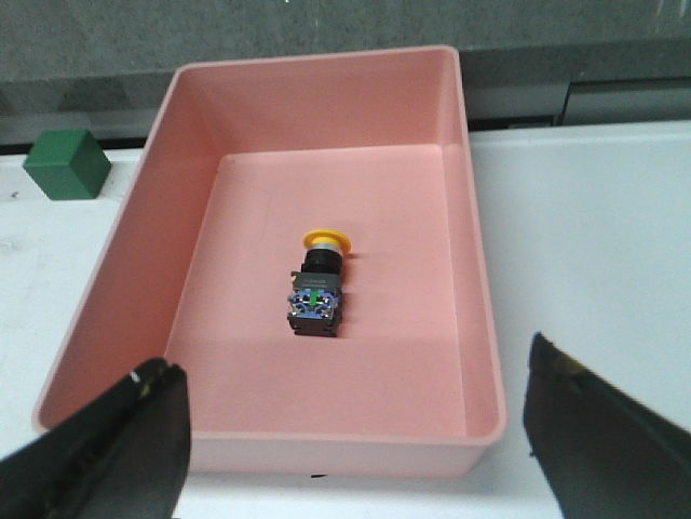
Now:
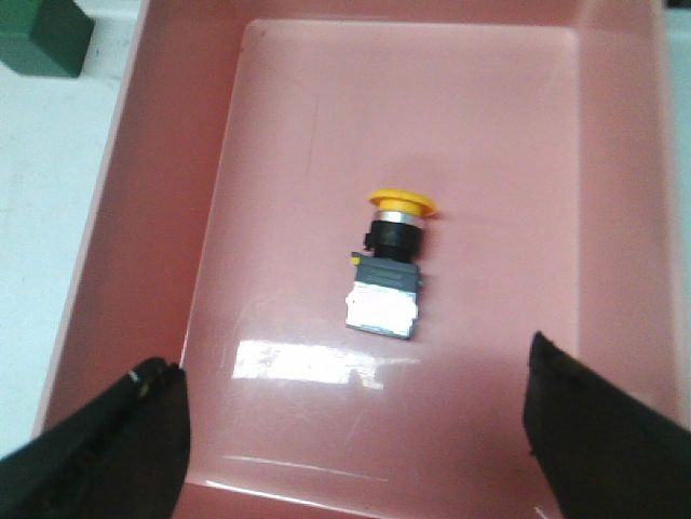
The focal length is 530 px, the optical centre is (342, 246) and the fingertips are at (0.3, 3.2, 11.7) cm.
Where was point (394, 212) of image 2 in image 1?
[321, 244]
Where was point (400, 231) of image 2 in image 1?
[326, 255]
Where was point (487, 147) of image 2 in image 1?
[387, 213]
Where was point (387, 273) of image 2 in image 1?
[316, 279]
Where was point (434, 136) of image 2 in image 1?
[351, 210]
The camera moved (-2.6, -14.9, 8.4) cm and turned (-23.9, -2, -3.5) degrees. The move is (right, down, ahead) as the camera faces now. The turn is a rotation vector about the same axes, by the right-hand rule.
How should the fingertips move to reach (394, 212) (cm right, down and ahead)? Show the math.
Same point in image 1: (321, 244)
Lens distortion: small
Without the rotation = (321, 244) rotated by (23.9, 2, 3.5) degrees = (346, 8)
Parallax in y = 8 - 212 = -204 px
Pixels from centre = 8 - 246 = -238 px
Depth = (focal length × move down - pixels from centre × move ahead) / parallax = (530 × (-14.9) - (-238) × 8.4) / (-204) = (-7897 - (-1999.2)) / (-204) = -5897.8 / (-204) = 28.9 cm
Right of the camera = (x - centre x) × depth / focal length = (394 - 342) × 28.9 / 530 = 2.8 cm
Down from the camera = (y - centre y) × depth / focal length = (212 - 246) × 28.9 / 530 = -1.9 cm
Offset = (right, down, depth) - fingertips = (2.8, -1.9, 28.9) - (0.3, 3.2, 11.7) = (2.5, -5.1, 17.2) cm
Between the fingers? no
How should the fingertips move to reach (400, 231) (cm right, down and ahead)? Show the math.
Same point in image 1: (326, 255)
Lens distortion: small
Without the rotation = (326, 255) rotated by (23.9, 2, 3.5) degrees = (351, 21)
Parallax in y = 21 - 231 = -210 px
Pixels from centre = 21 - 246 = -225 px
Depth = (focal length × move down - pixels from centre × move ahead) / parallax = (530 × (-14.9) - (-225) × 8.4) / (-210) = (-7897 - (-1890)) / (-210) = -6007 / (-210) = 28.6 cm
Right of the camera = (x - centre x) × depth / focal length = (400 - 342) × 28.6 / 530 = 3.1 cm
Down from the camera = (y - centre y) × depth / focal length = (231 - 246) × 28.6 / 530 = -0.8 cm
Offset = (right, down, depth) - fingertips = (3.1, -0.8, 28.6) - (0.3, 3.2, 11.7) = (2.8, -4.0, 16.9) cm
Between the fingers? no
